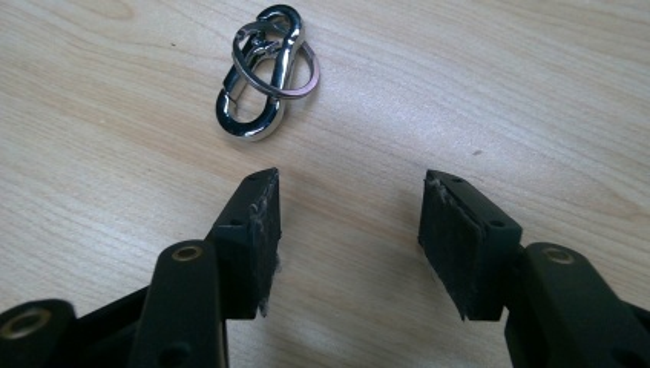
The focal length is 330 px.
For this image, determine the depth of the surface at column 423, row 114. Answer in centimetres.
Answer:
about 11.6 cm
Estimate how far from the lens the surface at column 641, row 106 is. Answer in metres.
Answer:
about 0.116 m
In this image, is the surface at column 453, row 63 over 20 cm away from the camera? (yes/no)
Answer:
no
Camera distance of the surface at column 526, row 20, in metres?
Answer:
about 0.120 m
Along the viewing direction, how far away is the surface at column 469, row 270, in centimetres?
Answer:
about 7.1 cm
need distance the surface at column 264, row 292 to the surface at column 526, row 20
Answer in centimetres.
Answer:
about 12.9 cm
